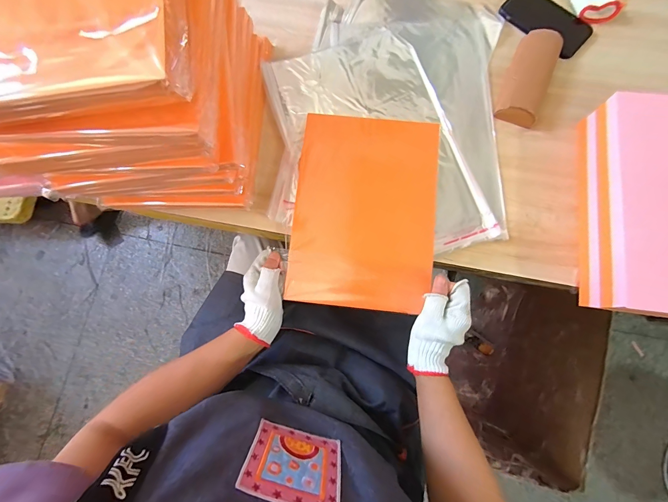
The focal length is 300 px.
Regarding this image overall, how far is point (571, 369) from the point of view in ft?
2.785

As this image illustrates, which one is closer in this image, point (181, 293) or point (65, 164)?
point (65, 164)

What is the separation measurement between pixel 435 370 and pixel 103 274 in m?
1.314

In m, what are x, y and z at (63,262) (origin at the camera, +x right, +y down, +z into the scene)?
(-1.066, 0.043, 1.196)

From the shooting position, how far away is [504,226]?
46.0 cm

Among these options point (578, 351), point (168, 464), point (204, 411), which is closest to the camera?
point (168, 464)

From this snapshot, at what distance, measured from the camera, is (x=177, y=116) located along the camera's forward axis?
0.881 feet

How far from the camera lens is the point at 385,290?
45.2 centimetres

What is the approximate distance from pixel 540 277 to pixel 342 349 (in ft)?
1.064

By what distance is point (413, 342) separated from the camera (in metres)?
0.406

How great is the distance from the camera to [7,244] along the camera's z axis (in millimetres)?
1194

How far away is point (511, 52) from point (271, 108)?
0.428m

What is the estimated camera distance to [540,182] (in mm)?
483

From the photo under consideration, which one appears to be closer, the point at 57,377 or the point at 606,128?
the point at 606,128

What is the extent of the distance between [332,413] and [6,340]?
4.798 ft

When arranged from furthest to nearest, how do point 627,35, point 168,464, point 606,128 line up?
1. point 627,35
2. point 606,128
3. point 168,464

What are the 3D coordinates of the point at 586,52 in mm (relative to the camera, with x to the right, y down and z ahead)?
(452, -356, 544)

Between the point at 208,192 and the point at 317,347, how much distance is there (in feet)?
0.945

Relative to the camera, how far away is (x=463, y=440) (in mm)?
359

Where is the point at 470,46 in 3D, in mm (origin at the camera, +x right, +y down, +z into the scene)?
(245, -365, 543)

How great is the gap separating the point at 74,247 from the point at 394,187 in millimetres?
1352

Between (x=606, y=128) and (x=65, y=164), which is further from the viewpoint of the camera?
(x=606, y=128)

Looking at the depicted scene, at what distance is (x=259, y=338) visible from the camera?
1.325 feet
